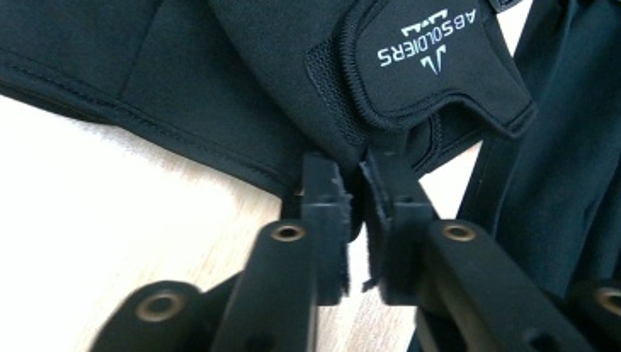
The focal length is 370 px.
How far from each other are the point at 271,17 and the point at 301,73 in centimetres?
1.6

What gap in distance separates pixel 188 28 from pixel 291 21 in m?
0.040

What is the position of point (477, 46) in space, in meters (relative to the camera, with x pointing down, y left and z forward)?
(-0.042, -0.054, 0.118)

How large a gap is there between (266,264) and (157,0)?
0.092m

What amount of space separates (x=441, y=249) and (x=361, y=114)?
4.6cm

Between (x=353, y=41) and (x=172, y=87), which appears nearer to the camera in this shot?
(x=353, y=41)

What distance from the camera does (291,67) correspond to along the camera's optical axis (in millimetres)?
98

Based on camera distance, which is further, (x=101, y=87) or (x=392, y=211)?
(x=101, y=87)

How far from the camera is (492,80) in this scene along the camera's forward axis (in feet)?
0.405

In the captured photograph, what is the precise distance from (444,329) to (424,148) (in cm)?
7.5

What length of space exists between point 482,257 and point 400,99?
0.054m

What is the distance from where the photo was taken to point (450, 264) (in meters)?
0.065

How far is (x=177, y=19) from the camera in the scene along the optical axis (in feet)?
0.384

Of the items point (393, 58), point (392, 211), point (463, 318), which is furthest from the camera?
point (393, 58)

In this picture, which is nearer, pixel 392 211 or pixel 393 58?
pixel 392 211

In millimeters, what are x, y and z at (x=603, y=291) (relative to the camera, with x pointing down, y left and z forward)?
(19, -49, 59)

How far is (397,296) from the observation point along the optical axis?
0.289ft

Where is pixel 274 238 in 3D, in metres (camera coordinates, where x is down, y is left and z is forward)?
(0.013, 0.007, 0.075)

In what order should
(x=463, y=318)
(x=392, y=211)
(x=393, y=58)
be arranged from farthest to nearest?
(x=393, y=58)
(x=392, y=211)
(x=463, y=318)

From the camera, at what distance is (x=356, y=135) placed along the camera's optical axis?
0.105 meters

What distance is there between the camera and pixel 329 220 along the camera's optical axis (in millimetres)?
85

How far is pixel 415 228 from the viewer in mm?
83

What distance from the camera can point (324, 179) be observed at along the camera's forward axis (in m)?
0.095
